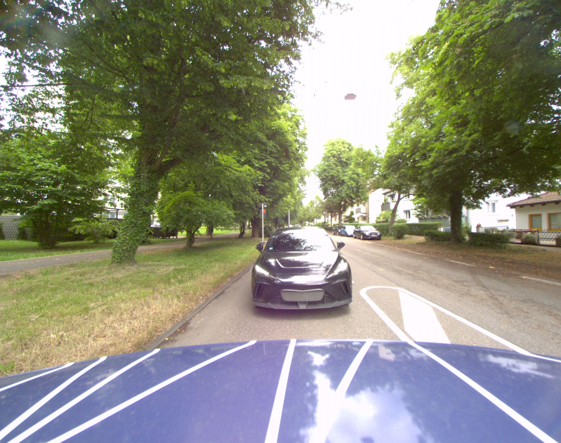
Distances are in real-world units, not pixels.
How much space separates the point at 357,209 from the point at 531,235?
35178mm

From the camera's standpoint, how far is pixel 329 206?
4801 cm

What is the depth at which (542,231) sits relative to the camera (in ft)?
47.2

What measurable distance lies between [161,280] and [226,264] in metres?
2.72

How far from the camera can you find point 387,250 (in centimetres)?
1288

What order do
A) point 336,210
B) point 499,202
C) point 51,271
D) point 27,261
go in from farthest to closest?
1. point 336,210
2. point 499,202
3. point 27,261
4. point 51,271

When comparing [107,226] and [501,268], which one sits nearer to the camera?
[501,268]

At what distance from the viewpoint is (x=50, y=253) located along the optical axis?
1248 centimetres

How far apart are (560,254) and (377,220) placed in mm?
27422

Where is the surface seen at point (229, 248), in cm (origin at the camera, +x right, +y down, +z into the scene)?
(-305, 170, 1411)

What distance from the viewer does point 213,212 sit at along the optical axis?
457 inches

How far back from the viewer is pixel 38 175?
11340 millimetres

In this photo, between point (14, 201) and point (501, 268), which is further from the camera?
point (14, 201)

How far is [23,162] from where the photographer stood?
1178 cm

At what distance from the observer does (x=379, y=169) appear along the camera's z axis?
13835 millimetres

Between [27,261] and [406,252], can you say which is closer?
[27,261]

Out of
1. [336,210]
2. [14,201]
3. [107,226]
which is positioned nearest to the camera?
[14,201]

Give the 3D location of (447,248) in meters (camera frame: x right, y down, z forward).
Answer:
(9.89, 1.58, 12.75)

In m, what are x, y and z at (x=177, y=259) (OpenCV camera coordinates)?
(-4.27, 1.61, 9.81)

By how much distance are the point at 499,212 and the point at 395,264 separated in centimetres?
1992

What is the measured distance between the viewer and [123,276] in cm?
644

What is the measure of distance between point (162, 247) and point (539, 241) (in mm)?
22826

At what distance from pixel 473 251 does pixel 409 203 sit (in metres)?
15.7
